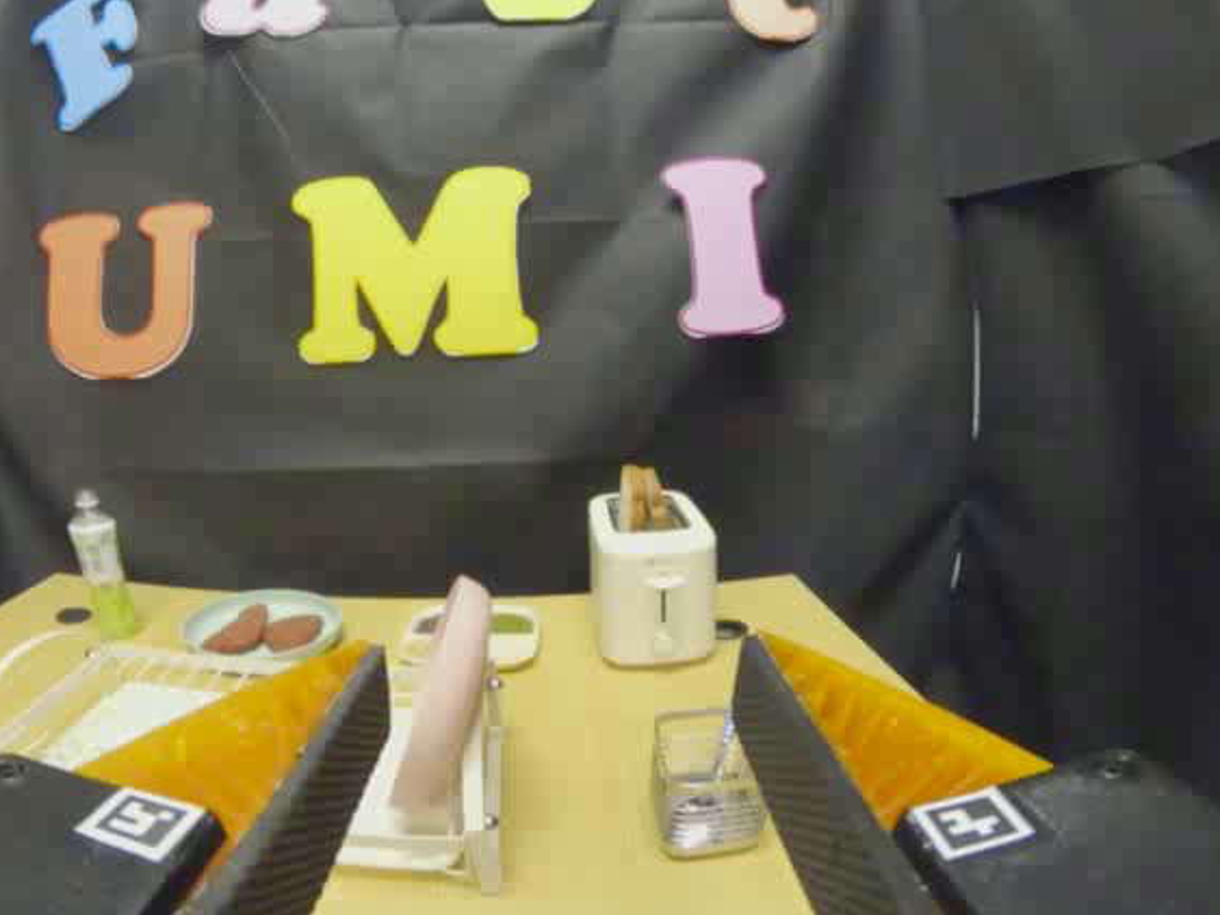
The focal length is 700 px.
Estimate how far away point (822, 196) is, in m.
1.000
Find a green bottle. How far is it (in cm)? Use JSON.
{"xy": [100, 569], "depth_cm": 66.5}
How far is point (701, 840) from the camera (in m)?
0.364
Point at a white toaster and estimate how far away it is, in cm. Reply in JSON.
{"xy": [653, 575], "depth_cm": 65.7}
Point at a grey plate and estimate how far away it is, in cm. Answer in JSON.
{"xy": [263, 627], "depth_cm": 72.3}
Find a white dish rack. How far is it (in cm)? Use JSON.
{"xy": [451, 846], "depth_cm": 34.5}
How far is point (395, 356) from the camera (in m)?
0.964
